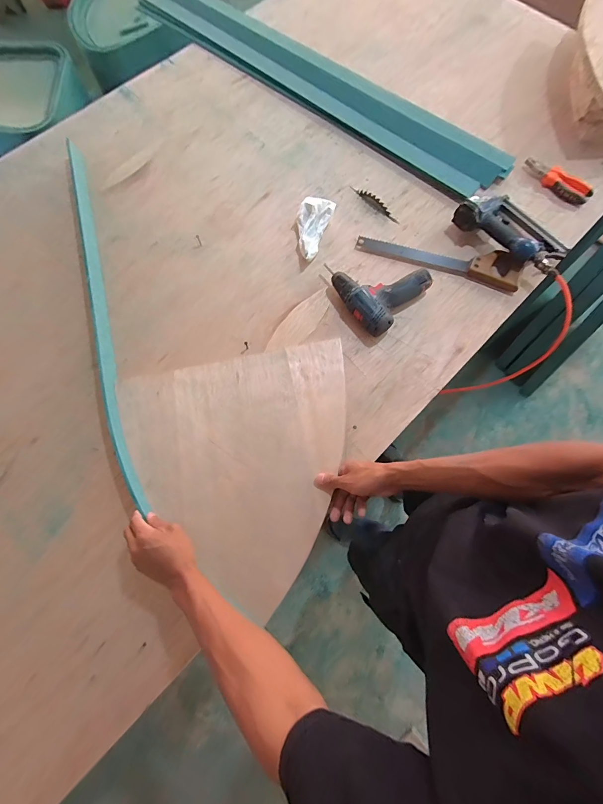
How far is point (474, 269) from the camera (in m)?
0.76
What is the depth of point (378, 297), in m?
0.70
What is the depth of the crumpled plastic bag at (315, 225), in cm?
77.9
